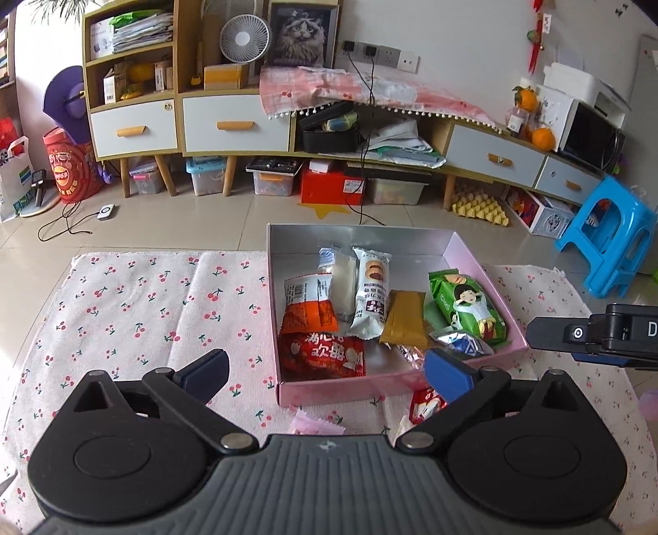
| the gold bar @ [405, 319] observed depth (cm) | 27.8 |
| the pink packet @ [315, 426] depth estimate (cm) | 21.6 |
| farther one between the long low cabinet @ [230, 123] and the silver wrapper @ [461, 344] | long low cabinet |
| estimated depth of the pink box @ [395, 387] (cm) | 24.1 |
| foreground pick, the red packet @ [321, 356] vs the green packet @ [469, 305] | red packet |
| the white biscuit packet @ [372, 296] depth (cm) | 29.7 |
